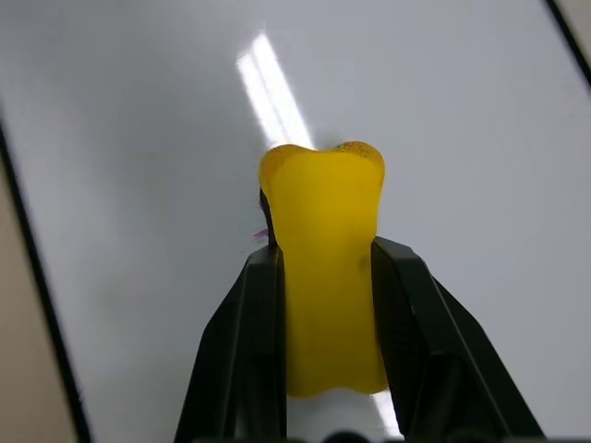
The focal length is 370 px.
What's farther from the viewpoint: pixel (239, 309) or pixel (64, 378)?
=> pixel (64, 378)
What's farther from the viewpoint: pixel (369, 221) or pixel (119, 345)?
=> pixel (119, 345)
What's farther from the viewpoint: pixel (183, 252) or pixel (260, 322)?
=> pixel (183, 252)
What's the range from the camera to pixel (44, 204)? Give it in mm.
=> 120 mm
